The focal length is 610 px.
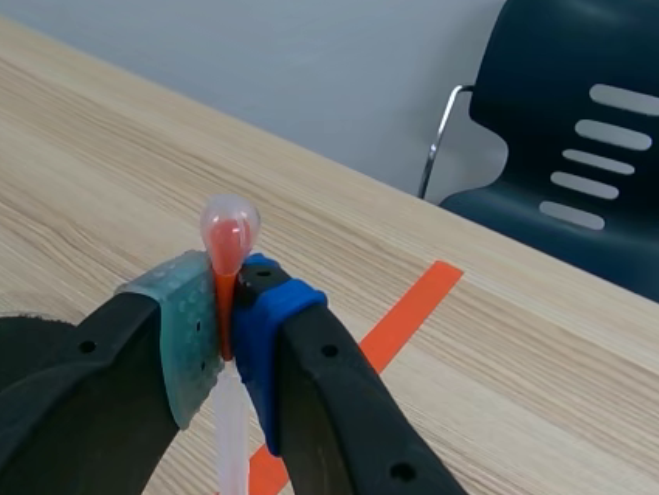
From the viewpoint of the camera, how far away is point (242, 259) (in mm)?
118

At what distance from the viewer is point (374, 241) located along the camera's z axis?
1.387ft

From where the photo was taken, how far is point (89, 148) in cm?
46.5

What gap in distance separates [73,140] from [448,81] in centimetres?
66.0

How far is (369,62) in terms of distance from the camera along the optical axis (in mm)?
971

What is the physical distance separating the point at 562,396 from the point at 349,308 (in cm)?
12.5

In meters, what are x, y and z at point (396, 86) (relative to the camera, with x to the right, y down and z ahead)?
(0.105, -0.257, 0.986)

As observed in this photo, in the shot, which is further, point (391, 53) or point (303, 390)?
point (391, 53)

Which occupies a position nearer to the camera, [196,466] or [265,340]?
[265,340]

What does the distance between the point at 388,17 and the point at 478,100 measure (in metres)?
0.186

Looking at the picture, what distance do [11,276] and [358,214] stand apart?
0.235 metres

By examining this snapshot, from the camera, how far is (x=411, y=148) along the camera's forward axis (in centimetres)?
104.2

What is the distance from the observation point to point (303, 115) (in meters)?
1.032

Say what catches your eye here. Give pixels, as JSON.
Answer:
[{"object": "clear dropper", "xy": [228, 424]}]

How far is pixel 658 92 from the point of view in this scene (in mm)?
860

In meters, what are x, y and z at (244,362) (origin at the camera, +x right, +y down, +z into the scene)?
(-0.016, 0.022, 0.115)

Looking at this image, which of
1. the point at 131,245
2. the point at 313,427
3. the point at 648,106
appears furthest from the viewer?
the point at 648,106

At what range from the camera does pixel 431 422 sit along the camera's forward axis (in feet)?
0.994
